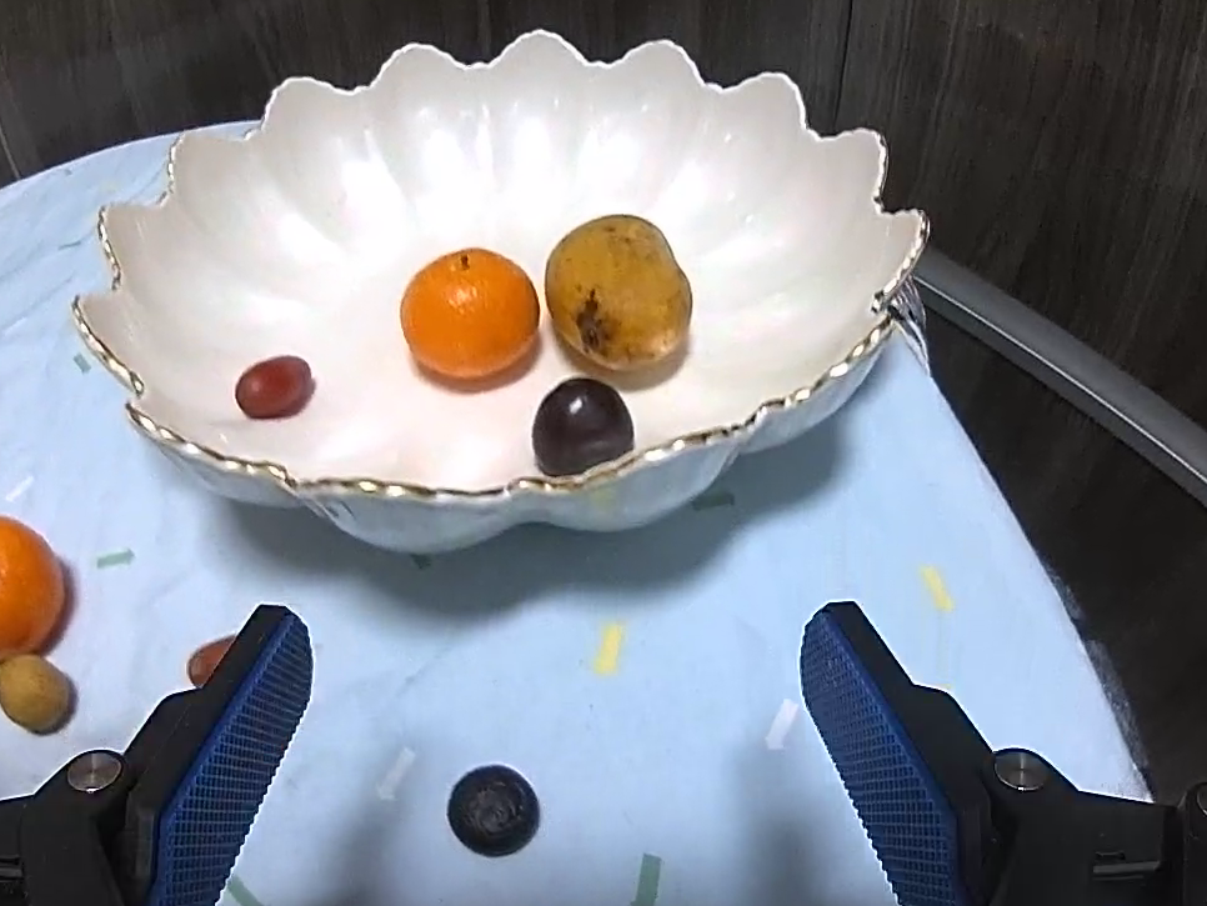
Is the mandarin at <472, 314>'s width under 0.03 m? No.
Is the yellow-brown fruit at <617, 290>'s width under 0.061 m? Yes.
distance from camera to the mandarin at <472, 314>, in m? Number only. 0.243
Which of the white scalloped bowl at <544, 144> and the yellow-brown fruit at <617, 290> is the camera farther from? white scalloped bowl
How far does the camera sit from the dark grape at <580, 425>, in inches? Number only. 8.5
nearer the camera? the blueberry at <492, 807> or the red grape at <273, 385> blueberry
